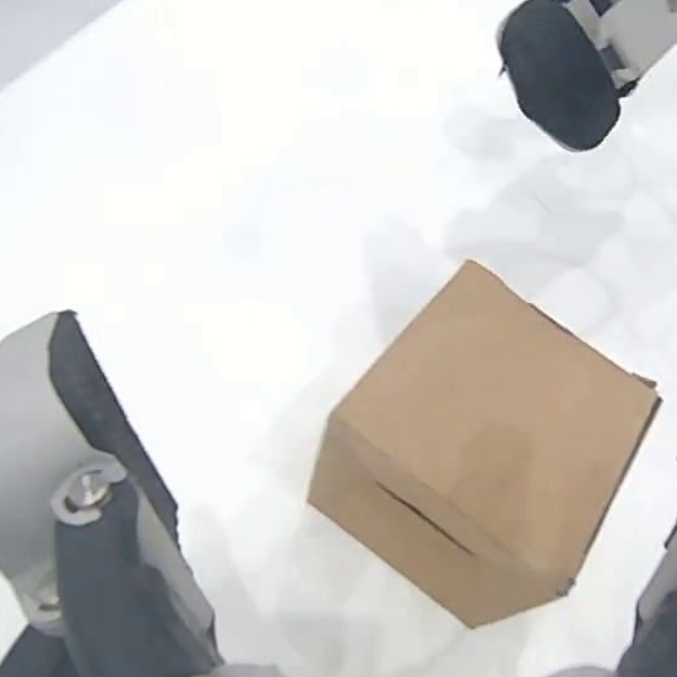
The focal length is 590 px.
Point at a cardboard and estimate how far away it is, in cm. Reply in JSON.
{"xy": [476, 459], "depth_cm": 17.0}
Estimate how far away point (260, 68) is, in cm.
36.1
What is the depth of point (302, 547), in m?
0.221
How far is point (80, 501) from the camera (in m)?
0.076
